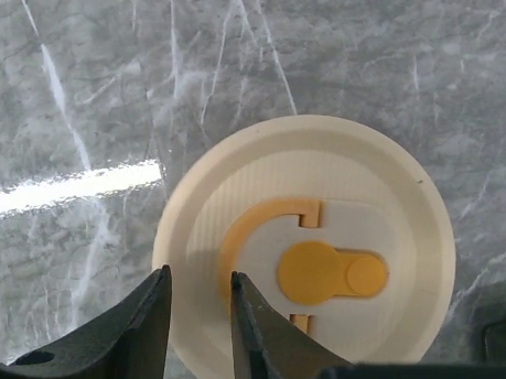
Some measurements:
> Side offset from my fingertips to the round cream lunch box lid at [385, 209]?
From here, 6.8 cm to the right.
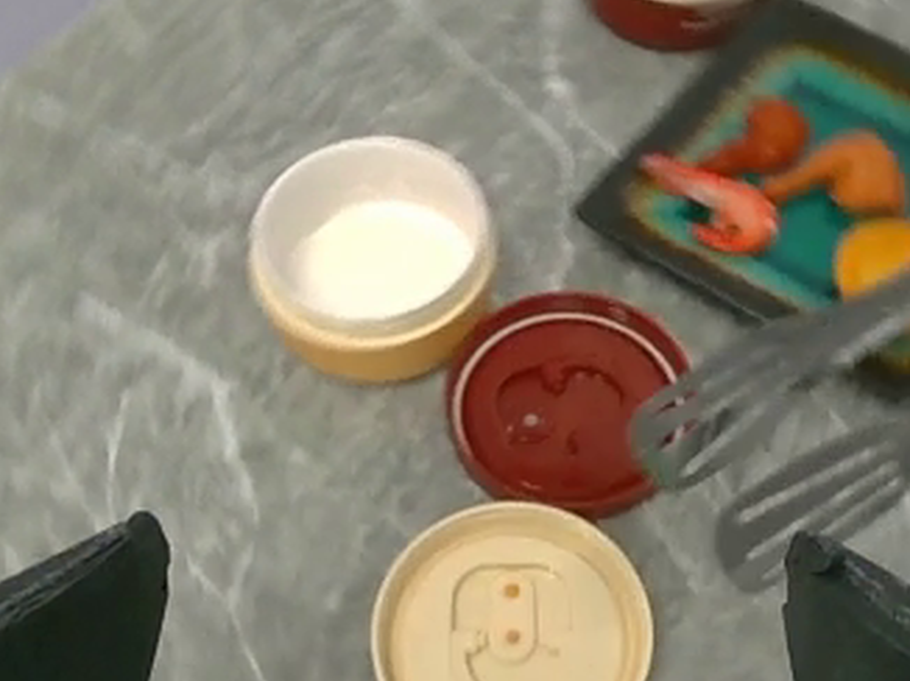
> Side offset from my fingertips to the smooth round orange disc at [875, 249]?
From here, 17.6 cm to the right.
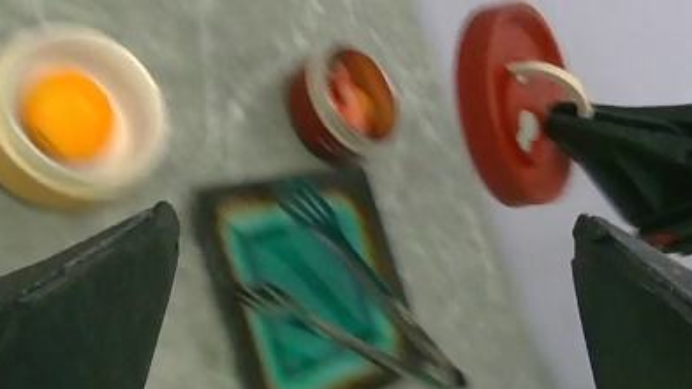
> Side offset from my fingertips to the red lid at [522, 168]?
From here, 6.9 cm to the right.
